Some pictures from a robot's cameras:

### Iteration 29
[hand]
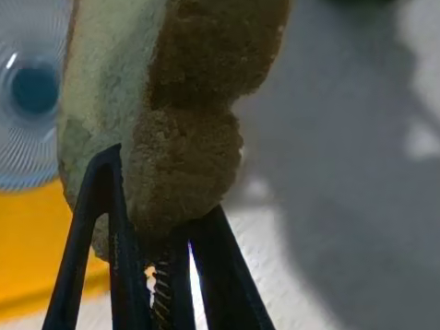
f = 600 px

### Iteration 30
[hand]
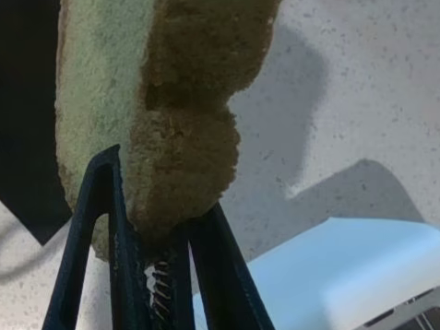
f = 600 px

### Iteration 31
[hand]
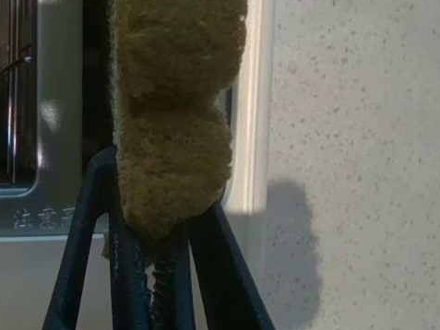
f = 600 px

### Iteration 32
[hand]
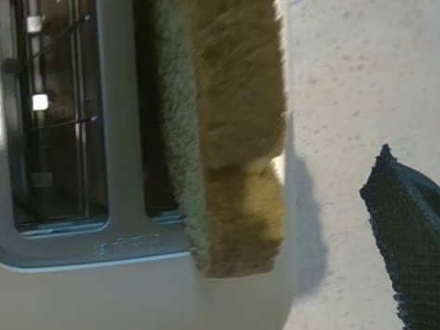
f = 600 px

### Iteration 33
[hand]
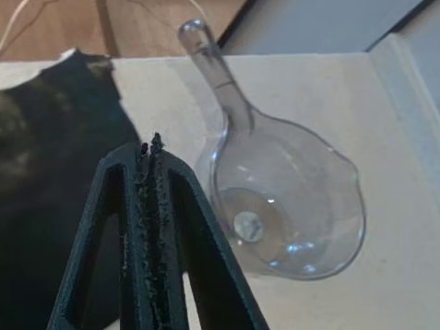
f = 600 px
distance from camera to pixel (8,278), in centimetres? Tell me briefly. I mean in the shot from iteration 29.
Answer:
The distance between the lens and pixel (8,278) is 33.9 cm.
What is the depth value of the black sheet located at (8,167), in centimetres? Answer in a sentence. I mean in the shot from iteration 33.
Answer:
The z-distance from the camera to the black sheet located at (8,167) is 54.7 cm.
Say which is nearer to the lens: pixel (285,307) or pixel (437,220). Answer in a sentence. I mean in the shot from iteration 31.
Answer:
Of pixel (437,220) and pixel (285,307), the one nearer the lens is pixel (285,307).
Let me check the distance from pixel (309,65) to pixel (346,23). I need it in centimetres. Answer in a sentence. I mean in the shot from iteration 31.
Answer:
A straight line from pixel (309,65) to pixel (346,23) would be 3.6 cm long.
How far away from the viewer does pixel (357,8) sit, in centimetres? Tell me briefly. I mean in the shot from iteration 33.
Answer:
Along the camera's viewing axis, pixel (357,8) is 95.5 cm out.
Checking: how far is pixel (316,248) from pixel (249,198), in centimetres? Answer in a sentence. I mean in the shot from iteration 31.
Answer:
Measured point to point, pixel (316,248) and pixel (249,198) are 23.0 cm apart.
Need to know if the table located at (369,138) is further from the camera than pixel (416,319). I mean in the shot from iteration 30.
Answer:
yes
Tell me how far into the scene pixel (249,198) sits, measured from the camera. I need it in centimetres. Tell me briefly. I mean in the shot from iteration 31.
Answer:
Pixel (249,198) is at a depth of 16.9 cm.
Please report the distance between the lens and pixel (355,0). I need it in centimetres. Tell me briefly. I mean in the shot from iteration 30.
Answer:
Along the camera's viewing axis, pixel (355,0) is 45.8 cm out.
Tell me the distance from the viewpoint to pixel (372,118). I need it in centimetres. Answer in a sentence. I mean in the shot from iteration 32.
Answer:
From the look of it, pixel (372,118) is 43.5 cm from the camera.
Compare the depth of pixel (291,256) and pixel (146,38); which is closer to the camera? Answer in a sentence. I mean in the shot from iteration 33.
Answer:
Between pixel (291,256) and pixel (146,38), the one closer to the camera is pixel (291,256).
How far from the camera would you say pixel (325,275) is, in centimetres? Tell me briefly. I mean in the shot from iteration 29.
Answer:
In camera coordinates, pixel (325,275) has a depth of 33.1 cm.
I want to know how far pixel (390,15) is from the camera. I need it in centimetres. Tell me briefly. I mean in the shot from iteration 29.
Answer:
Along the camera's viewing axis, pixel (390,15) is 31.8 cm out.
